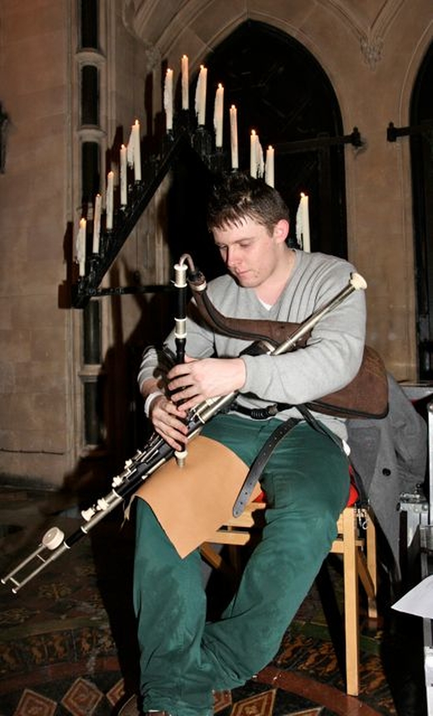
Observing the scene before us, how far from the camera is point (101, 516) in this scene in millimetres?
1770

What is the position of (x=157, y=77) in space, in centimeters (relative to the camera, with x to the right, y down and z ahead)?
(-52, -248, 532)

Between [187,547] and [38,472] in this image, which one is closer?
[187,547]

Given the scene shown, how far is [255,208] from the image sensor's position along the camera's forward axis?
1.87 meters

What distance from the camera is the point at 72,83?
4719mm

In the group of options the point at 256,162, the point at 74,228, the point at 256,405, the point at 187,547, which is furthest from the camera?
the point at 74,228

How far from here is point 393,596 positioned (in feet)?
6.91

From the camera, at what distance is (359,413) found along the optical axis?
1812mm

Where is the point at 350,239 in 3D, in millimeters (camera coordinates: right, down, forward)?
(1064, -935, 4766)

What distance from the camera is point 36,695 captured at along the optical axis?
184 centimetres

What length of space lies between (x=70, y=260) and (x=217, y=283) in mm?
2751

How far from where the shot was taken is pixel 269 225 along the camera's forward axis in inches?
75.1

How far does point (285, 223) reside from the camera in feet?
6.52

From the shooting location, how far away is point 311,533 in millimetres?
1571

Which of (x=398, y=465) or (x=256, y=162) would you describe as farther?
(x=256, y=162)

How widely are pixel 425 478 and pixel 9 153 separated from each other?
14.0ft

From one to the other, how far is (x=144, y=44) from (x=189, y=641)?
5035 millimetres

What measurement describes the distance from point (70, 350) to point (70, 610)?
2483 mm

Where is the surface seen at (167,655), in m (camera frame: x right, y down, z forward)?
(-0.12, 0.74, 1.50)

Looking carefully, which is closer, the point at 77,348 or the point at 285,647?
the point at 285,647

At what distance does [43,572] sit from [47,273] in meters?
2.53

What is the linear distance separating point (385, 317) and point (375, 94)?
1757 millimetres

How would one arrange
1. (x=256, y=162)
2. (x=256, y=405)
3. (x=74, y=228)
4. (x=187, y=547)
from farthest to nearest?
(x=74, y=228) → (x=256, y=162) → (x=256, y=405) → (x=187, y=547)
